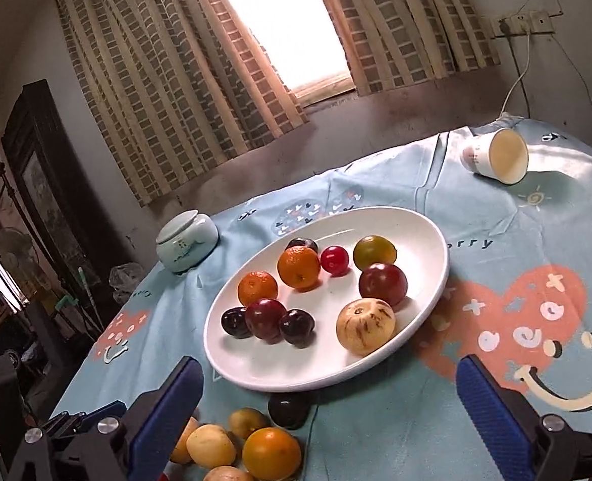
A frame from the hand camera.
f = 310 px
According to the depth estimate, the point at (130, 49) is 101 cm from the camera.
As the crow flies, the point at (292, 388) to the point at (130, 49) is 143 cm.
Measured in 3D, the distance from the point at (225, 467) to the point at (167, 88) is 128 cm.
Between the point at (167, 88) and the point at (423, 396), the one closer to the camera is the point at (423, 396).
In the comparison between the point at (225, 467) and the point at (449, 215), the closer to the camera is the point at (225, 467).
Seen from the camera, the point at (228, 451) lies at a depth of 19 cm.
